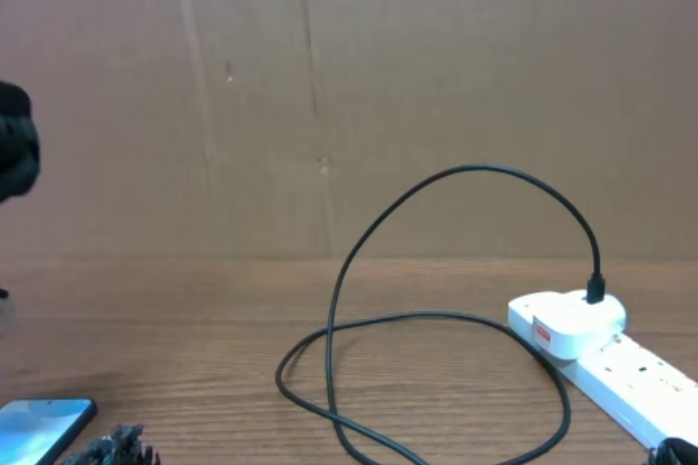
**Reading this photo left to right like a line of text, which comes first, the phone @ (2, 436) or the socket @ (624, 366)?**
the phone

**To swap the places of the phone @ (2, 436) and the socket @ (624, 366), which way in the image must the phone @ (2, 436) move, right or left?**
right

